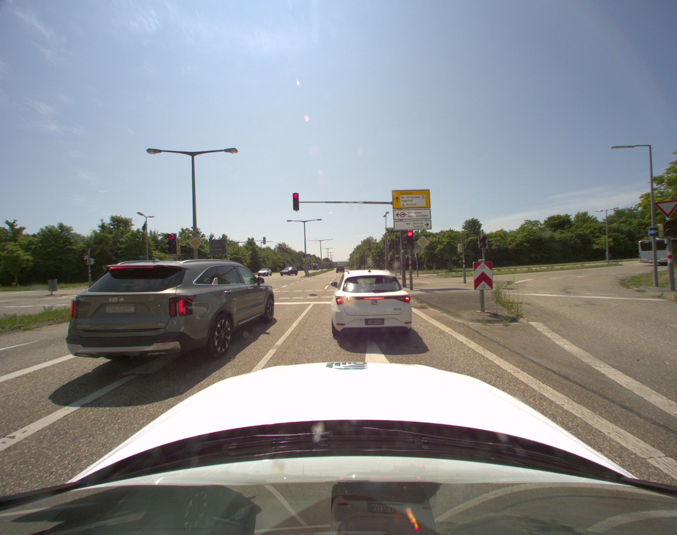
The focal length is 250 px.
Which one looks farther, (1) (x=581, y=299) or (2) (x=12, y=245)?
(2) (x=12, y=245)

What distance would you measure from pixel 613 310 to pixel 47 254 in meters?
64.8

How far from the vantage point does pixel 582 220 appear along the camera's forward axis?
65.6 m

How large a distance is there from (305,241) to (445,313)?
3474 cm

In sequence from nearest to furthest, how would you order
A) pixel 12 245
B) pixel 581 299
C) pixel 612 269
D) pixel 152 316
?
pixel 152 316 < pixel 581 299 < pixel 612 269 < pixel 12 245

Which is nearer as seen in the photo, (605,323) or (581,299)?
(605,323)

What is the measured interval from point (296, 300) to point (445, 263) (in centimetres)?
5315

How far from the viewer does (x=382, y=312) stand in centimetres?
482

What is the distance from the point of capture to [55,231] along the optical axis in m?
41.8

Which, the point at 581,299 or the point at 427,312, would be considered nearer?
the point at 427,312

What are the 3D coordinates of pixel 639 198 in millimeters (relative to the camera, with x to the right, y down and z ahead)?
(22309, -4983, 19060)

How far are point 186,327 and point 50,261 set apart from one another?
5748 centimetres

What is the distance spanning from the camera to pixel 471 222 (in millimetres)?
55045

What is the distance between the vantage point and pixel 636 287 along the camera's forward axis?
12.9 m

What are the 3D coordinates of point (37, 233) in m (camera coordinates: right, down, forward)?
(-49.81, -5.14, 41.22)

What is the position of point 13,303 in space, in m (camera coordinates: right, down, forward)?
(-17.31, 1.95, 13.28)

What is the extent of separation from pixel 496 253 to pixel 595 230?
22210 millimetres

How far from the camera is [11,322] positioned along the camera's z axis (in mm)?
6952

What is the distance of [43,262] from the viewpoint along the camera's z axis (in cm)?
3958

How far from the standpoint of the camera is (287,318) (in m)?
7.47

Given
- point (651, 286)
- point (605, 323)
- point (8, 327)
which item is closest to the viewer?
point (605, 323)

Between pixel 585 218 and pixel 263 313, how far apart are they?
290 feet

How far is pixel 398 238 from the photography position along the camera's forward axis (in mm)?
61035
